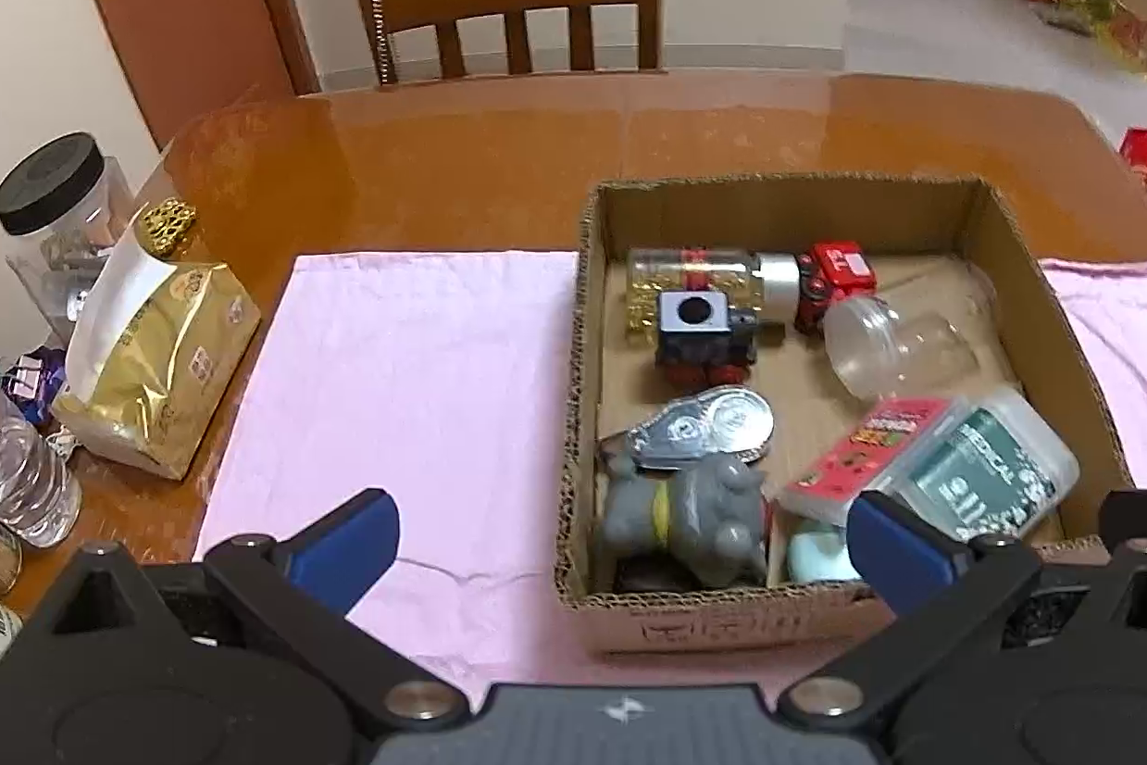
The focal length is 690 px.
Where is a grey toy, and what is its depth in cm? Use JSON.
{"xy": [705, 514], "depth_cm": 26.4}
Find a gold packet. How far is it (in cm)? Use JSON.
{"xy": [166, 326], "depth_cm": 34.8}
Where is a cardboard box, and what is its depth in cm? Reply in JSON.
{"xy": [937, 226], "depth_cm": 41.0}
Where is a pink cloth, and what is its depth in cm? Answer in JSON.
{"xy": [423, 359], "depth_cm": 39.9}
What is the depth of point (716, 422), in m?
0.329
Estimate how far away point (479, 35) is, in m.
1.894
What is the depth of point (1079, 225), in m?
0.461
